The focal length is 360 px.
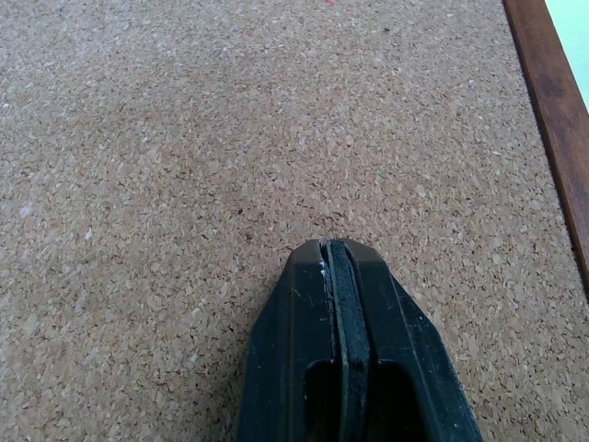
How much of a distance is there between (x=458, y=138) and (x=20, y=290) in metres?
0.15

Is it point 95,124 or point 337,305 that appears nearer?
point 337,305

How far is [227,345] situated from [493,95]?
132mm

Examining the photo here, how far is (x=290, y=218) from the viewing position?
112 millimetres

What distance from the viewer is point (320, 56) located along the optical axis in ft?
0.49

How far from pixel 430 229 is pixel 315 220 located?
1.38 inches

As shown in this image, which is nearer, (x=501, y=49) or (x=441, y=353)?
(x=441, y=353)

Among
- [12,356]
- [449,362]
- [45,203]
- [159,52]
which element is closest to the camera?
[449,362]

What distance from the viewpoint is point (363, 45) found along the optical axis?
152mm

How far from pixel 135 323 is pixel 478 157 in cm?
12.0

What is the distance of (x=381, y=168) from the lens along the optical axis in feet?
0.40

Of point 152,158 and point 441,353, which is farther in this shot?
point 152,158

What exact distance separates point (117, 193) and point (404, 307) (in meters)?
0.10

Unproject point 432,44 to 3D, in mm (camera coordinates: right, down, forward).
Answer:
(58, -76, 153)

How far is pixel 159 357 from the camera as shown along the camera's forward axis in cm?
9.3

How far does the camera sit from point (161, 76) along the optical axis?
0.14 m

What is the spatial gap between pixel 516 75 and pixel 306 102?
86 millimetres

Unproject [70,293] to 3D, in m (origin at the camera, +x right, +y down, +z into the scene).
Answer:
(-0.064, 0.020, 0.102)

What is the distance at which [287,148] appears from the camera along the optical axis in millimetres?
125

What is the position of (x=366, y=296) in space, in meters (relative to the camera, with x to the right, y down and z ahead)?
(0.014, 0.014, 0.069)

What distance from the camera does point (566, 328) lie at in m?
0.10

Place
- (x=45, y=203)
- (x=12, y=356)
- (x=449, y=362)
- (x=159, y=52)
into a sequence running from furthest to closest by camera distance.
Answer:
(x=159, y=52)
(x=45, y=203)
(x=12, y=356)
(x=449, y=362)

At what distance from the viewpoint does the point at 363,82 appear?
5.55 inches
